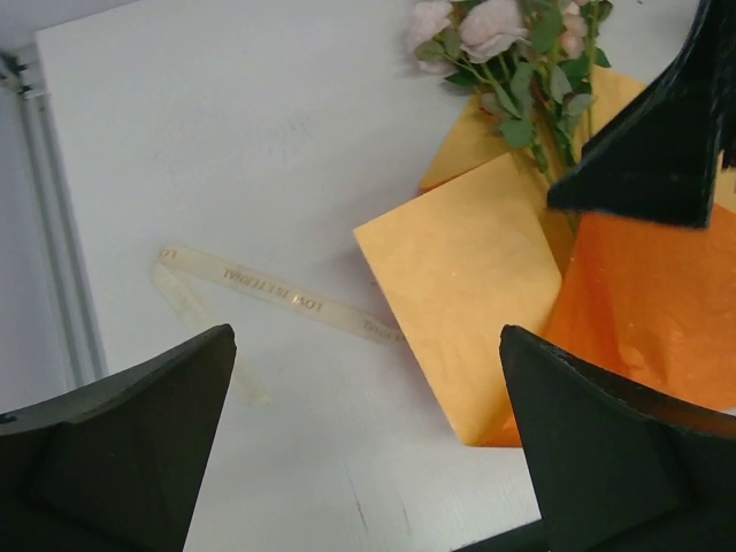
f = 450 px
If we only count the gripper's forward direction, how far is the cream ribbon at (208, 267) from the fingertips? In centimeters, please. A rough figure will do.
24 cm
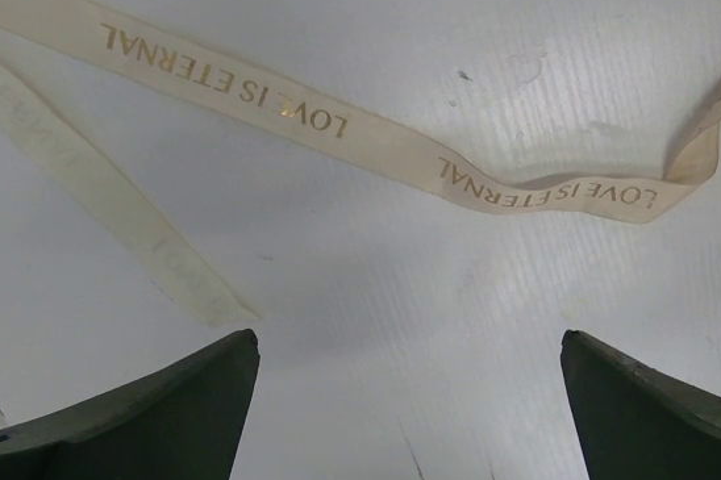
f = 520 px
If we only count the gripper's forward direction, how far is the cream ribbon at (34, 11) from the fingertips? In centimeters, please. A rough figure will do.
15 cm
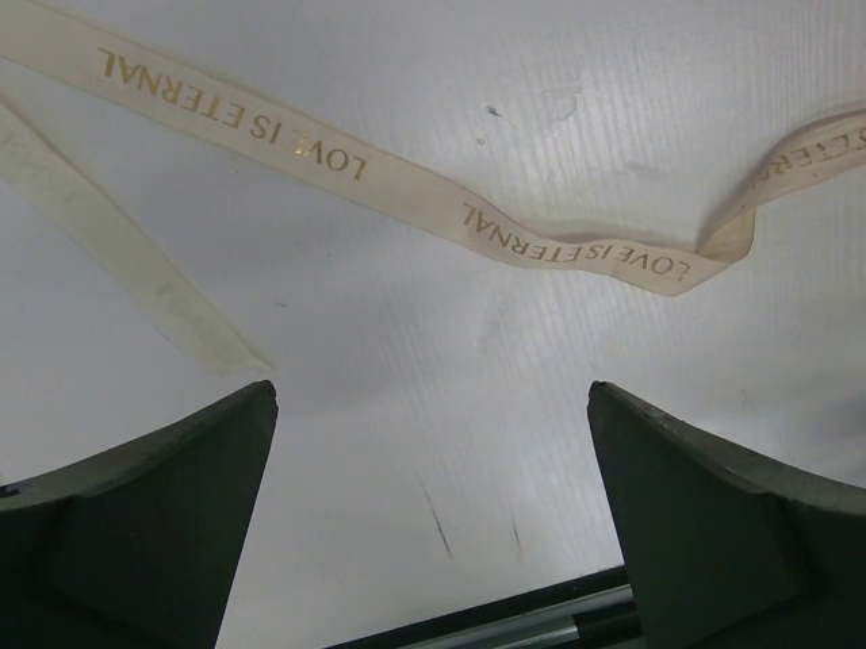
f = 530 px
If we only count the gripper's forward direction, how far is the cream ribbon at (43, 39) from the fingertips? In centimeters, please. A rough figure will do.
14 cm
